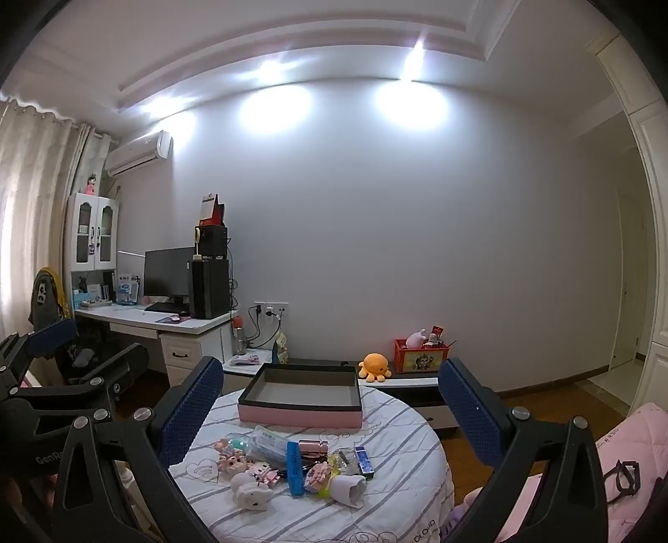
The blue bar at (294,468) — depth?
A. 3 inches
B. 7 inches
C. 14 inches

C

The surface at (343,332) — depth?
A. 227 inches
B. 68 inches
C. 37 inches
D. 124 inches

B

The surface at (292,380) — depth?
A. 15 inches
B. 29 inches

B

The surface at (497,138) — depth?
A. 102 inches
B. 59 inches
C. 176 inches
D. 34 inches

B

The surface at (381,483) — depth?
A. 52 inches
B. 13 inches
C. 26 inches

B

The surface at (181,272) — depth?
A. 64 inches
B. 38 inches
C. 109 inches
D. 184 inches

A

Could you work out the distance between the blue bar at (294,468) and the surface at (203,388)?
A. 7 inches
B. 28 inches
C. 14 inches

C

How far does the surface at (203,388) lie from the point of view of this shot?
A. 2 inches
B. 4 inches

B

